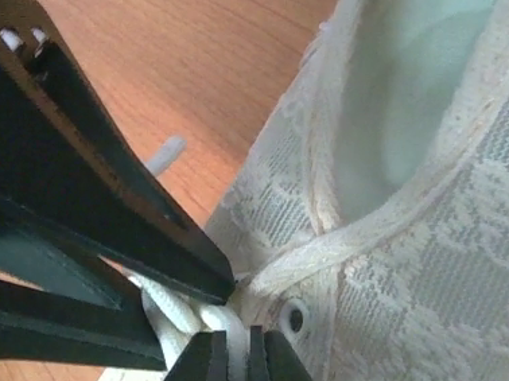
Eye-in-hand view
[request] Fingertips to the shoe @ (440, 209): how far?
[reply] Estimated at 4.4cm.
